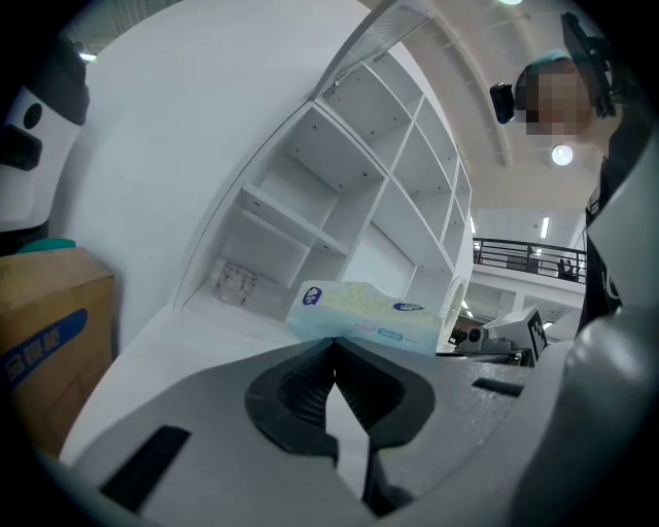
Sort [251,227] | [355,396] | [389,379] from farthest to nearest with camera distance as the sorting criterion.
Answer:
[251,227], [355,396], [389,379]

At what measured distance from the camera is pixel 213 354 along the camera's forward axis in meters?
0.180

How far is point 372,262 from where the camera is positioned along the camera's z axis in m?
0.732

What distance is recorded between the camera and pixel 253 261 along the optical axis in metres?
0.474

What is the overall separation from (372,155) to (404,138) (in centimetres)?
19.6

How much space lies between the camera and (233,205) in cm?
24.5

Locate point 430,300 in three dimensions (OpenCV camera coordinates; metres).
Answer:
(0.572, 0.212, 0.784)

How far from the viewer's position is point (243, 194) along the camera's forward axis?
249 mm

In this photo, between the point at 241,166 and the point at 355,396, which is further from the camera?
the point at 241,166

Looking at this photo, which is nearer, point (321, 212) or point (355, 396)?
point (355, 396)

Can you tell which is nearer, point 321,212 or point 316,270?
point 316,270

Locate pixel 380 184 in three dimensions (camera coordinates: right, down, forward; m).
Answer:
(0.134, -0.211, 0.382)

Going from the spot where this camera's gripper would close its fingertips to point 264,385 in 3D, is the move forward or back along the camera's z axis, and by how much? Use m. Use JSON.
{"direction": "back", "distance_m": 0.063}

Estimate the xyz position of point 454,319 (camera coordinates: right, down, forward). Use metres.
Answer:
(1.531, 0.701, 1.558)

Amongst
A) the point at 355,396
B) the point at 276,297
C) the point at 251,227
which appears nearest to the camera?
the point at 355,396

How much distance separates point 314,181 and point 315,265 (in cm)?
30.7

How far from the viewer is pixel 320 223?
1.836 feet

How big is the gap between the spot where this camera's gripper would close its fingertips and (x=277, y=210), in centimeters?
23.6

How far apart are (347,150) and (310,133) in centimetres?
10.8

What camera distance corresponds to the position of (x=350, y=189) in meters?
0.504

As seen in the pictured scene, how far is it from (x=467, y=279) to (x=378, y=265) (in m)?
1.972

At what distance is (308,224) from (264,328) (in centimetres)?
24.9

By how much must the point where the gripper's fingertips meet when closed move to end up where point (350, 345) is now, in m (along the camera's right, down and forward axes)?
(0.006, 0.002, -0.013)

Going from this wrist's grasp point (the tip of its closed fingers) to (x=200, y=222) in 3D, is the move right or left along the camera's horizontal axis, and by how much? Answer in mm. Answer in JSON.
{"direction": "left", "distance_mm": 218}

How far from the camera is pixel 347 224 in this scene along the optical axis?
41.8 cm

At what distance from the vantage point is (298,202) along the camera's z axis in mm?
508

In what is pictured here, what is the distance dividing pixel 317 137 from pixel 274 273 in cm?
43.1
